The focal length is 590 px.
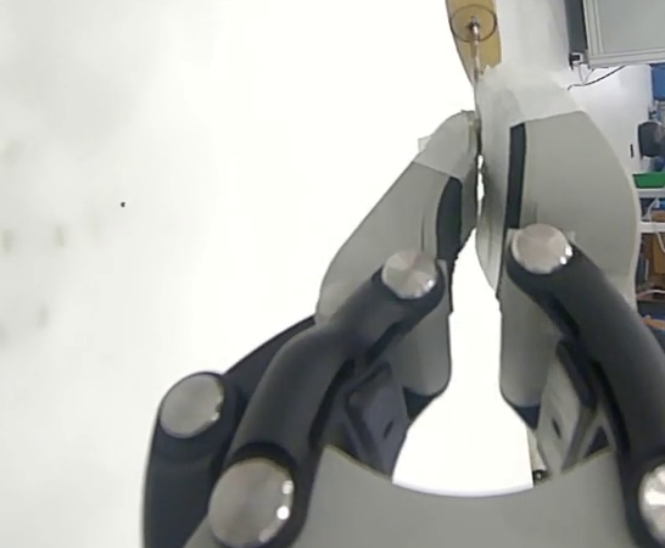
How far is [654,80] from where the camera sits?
476.5 cm

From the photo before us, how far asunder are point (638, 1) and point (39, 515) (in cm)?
320.7

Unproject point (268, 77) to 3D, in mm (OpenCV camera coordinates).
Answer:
(-33, -97, 288)

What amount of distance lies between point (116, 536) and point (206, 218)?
12.4 cm

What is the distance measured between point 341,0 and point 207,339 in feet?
0.653

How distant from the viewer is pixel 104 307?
0.241 metres

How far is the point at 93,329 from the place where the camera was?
23.9cm

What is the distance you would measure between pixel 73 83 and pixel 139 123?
0.030m

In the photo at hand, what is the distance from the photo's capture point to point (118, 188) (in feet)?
0.778

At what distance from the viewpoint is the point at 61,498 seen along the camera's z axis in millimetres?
240

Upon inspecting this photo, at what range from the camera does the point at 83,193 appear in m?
0.226

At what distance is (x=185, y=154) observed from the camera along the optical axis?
25.7 cm

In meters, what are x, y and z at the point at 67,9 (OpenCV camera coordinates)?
(-0.097, -0.094, 0.209)

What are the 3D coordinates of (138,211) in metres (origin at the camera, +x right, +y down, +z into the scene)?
(-0.076, -0.025, 0.245)

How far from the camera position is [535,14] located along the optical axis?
2.445 meters

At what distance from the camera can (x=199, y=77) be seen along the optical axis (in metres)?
0.256
